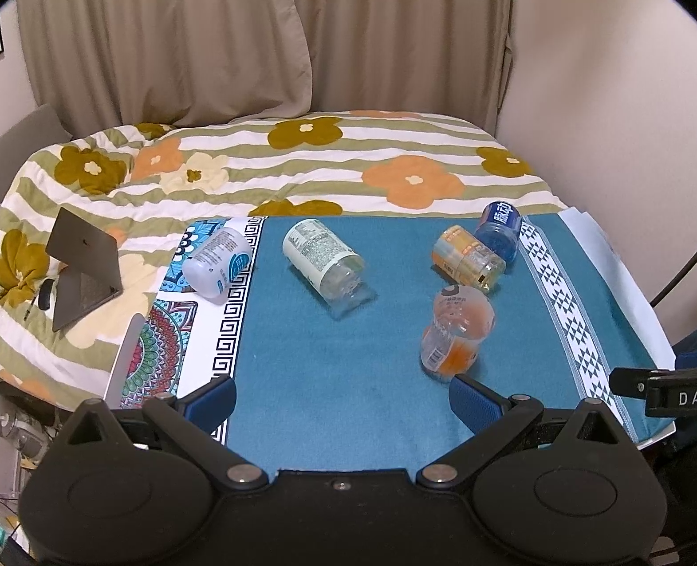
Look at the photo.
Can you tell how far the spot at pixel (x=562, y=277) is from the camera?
0.429 metres.
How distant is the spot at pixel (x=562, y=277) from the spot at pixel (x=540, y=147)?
0.976 metres.
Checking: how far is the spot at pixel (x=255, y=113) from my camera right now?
1.311 metres.
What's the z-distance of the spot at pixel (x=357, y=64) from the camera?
1.239 metres.
